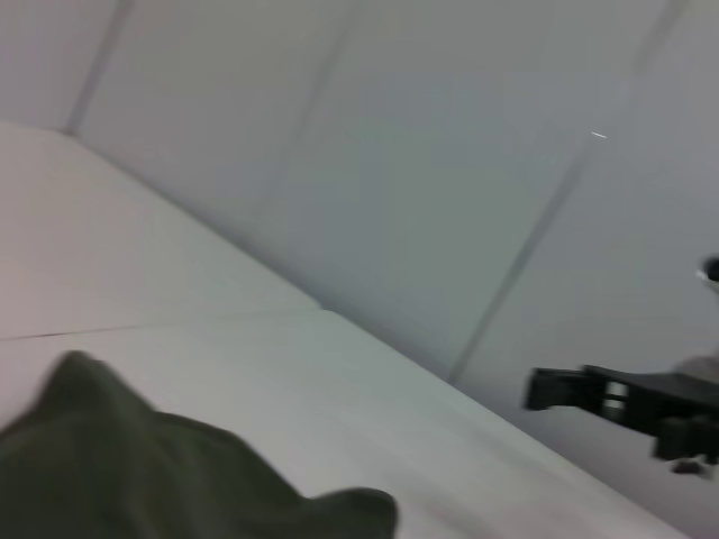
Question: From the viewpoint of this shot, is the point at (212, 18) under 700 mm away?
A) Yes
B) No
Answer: B) No

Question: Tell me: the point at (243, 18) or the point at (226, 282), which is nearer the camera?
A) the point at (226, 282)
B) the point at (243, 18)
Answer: A) the point at (226, 282)

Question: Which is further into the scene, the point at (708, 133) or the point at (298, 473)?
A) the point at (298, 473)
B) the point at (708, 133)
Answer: B) the point at (708, 133)

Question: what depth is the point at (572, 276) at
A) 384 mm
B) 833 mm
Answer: B) 833 mm

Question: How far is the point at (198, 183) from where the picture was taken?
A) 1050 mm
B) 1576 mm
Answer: A) 1050 mm

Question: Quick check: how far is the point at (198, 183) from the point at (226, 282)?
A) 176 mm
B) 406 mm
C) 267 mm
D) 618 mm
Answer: C) 267 mm

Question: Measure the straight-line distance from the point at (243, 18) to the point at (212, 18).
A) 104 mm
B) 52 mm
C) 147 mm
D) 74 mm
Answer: B) 52 mm

